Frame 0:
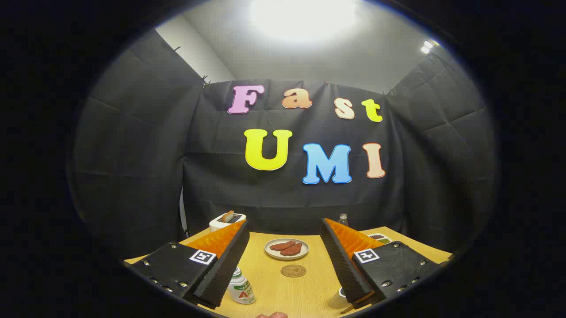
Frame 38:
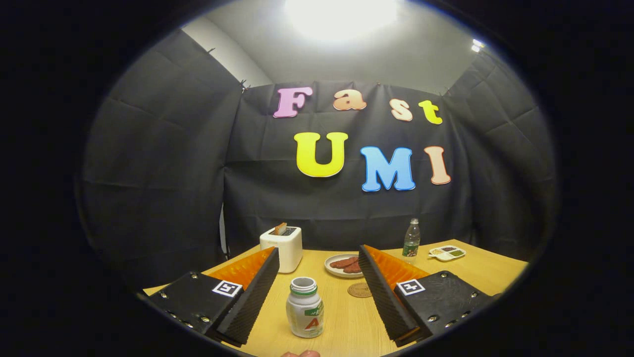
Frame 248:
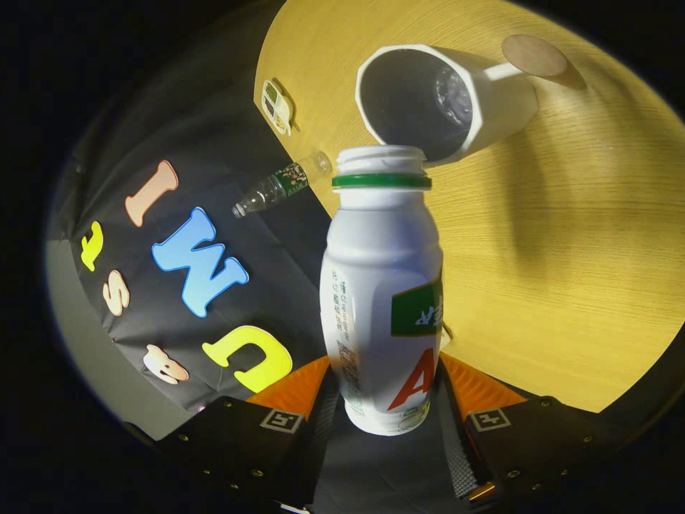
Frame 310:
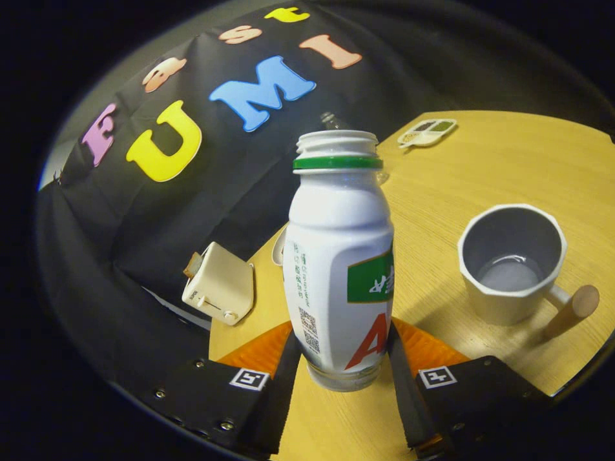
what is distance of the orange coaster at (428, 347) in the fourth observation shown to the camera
0.084 m

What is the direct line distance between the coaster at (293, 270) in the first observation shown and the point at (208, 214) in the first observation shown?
0.677 m

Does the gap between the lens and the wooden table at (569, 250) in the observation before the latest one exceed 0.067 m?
Yep

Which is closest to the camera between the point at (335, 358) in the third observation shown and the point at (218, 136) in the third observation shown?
The point at (335, 358) in the third observation shown

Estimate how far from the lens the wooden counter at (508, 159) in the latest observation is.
0.231 m

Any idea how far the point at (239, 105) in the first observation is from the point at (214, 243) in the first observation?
1.106 m

